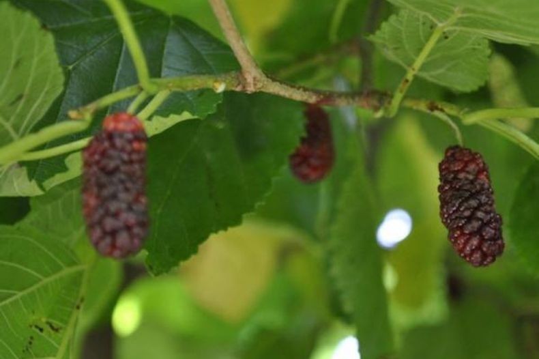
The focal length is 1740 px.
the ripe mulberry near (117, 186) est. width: 0.011 m
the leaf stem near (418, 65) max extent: 0.026 m
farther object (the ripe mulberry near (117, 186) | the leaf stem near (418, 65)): The leaf stem
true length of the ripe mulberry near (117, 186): 0.026 m
